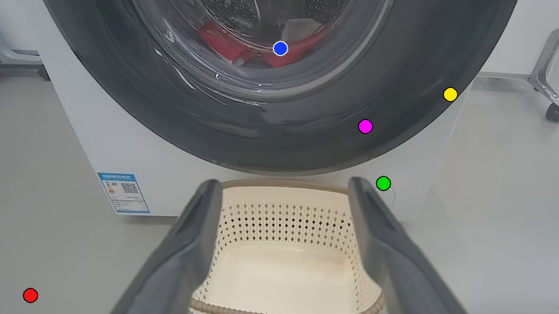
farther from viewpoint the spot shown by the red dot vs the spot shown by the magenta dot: spot shown by the red dot
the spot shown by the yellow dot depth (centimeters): 37.7
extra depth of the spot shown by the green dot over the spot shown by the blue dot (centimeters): 9.4
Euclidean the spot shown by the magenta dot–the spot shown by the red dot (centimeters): 61.0
